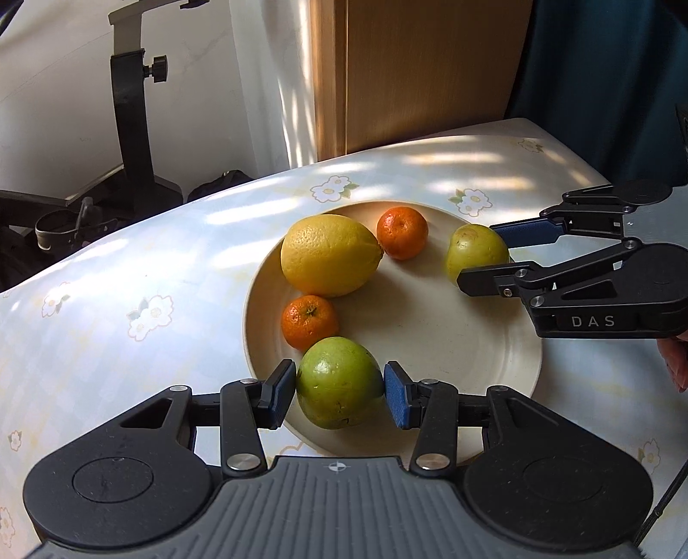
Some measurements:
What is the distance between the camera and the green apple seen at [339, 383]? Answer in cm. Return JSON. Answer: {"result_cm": 13.5}
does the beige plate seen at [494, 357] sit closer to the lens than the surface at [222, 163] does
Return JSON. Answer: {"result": true}
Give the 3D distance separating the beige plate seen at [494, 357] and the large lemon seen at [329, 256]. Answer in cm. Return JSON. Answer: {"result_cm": 12.9}
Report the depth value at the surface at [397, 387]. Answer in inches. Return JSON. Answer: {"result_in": 4.7}
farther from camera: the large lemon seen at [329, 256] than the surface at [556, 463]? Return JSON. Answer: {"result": true}
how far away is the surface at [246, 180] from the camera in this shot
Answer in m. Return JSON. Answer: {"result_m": 0.918}
